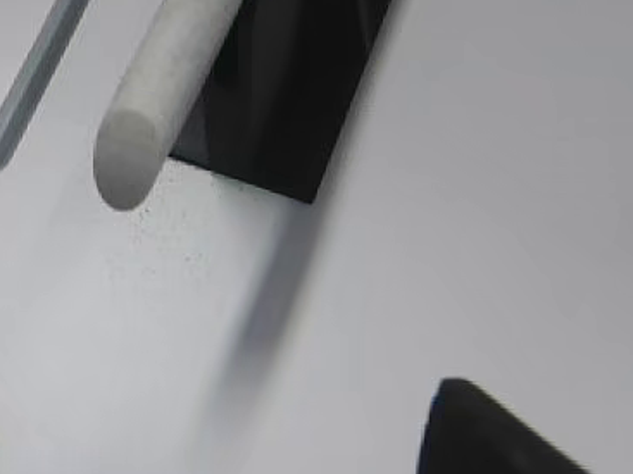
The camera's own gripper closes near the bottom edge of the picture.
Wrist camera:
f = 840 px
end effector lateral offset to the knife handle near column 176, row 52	5 mm to the left
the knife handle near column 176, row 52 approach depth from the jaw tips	126 mm
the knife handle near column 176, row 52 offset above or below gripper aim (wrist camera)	35 mm up
